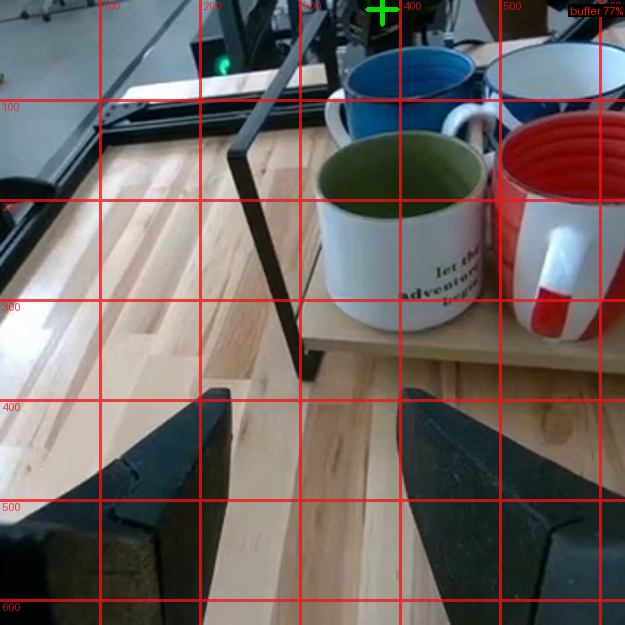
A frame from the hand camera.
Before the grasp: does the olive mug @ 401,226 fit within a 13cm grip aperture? yes
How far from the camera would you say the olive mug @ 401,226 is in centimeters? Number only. 29.0
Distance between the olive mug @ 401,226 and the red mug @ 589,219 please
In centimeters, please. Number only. 8.5
